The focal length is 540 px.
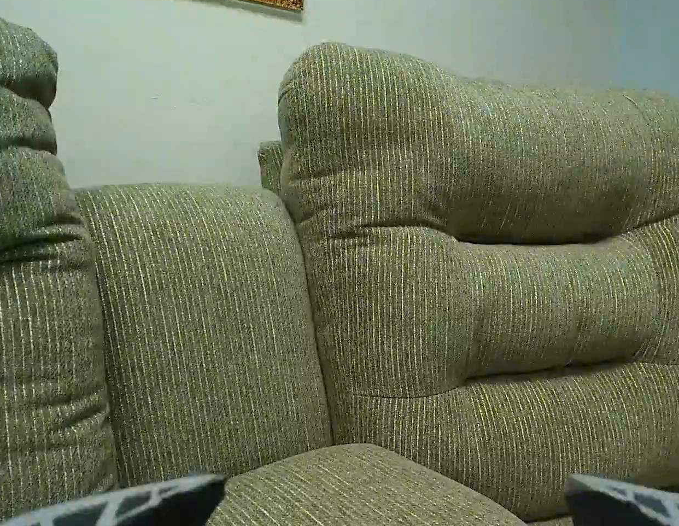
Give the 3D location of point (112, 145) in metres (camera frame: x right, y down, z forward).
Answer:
(-0.366, -0.193, 0.880)

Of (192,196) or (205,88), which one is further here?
(205,88)

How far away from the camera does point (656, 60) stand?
145.4 centimetres

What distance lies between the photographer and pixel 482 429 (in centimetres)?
69.4

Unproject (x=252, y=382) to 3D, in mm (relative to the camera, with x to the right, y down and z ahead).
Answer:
(-112, 147, 668)

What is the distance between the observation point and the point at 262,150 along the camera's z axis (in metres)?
0.936

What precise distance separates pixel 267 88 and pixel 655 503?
3.368 ft

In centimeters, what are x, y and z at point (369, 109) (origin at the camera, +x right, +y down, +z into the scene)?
(3.7, -19.9, 70.0)

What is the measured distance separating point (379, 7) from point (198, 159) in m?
0.507

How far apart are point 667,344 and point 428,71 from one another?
544mm

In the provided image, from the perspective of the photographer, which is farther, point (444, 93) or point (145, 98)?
point (145, 98)

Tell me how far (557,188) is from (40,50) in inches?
26.33

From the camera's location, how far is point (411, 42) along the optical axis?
1.187 m

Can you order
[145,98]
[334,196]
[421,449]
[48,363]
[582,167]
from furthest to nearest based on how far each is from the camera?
[145,98], [582,167], [334,196], [421,449], [48,363]

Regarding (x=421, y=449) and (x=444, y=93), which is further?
(x=444, y=93)

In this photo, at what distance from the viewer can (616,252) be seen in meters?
0.791

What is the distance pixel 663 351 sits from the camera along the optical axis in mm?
755

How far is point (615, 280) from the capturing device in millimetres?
758

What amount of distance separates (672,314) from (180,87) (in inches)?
34.75

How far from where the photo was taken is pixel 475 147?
0.722m

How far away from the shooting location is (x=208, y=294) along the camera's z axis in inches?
25.97

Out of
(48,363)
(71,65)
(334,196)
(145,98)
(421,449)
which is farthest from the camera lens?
(145,98)

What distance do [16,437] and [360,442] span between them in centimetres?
40.9
